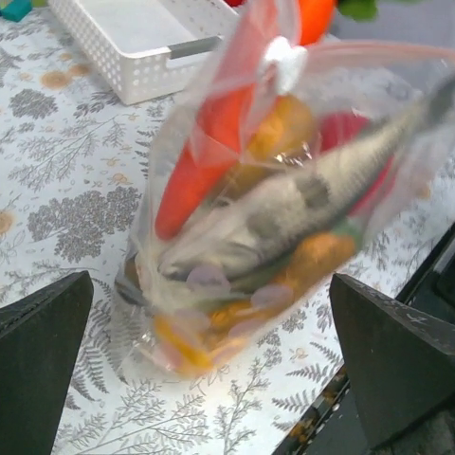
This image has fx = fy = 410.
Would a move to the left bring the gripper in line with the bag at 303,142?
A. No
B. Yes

A

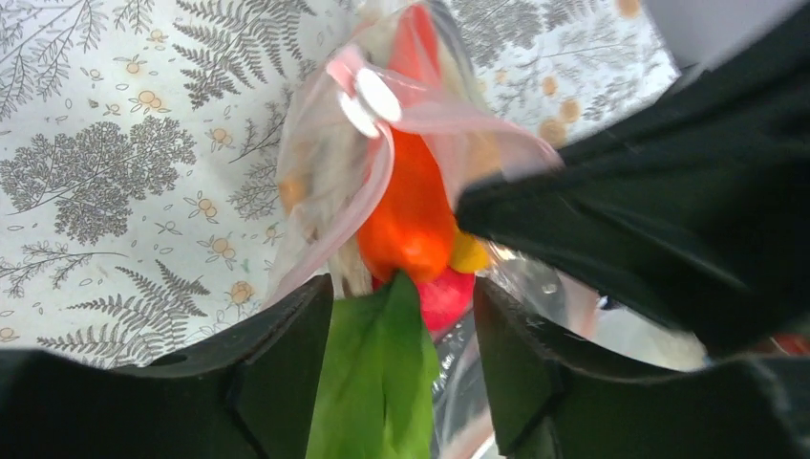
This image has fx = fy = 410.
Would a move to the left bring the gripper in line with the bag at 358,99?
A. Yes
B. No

A

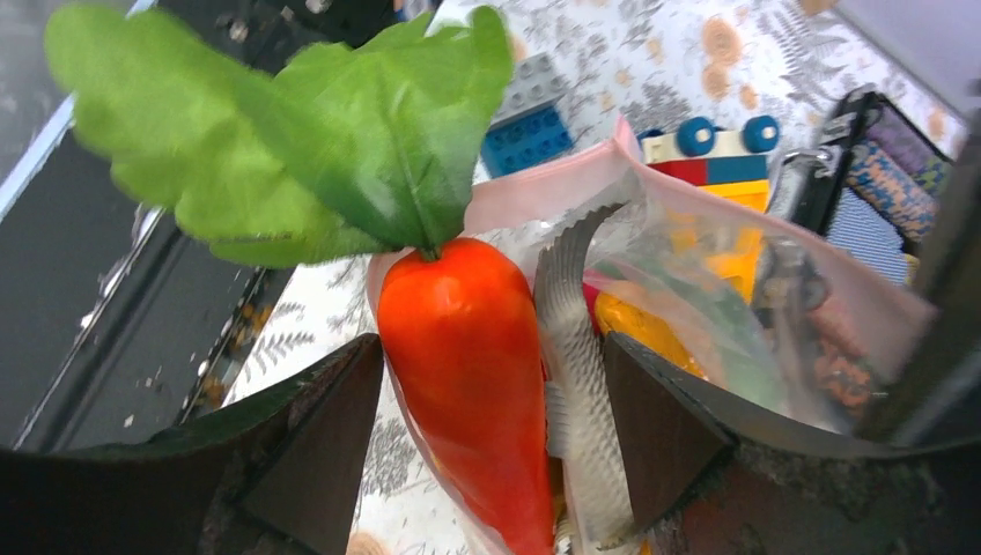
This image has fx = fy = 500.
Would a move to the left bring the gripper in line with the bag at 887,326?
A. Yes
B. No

B

